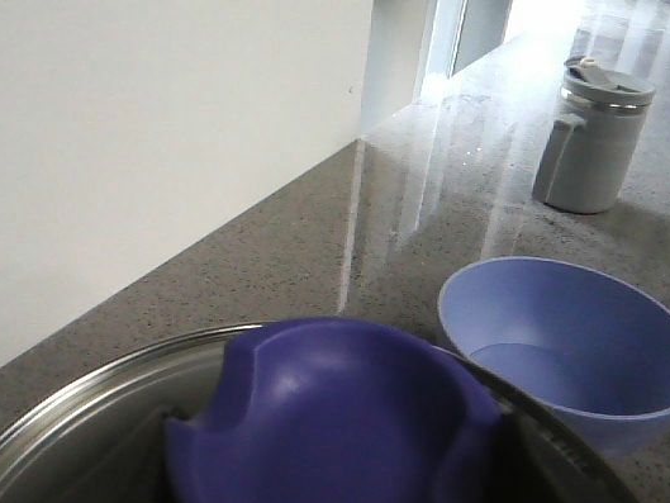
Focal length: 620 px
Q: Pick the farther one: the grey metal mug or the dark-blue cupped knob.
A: The grey metal mug.
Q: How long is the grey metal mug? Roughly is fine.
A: 144 millimetres.
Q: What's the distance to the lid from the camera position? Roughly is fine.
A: 593 millimetres.
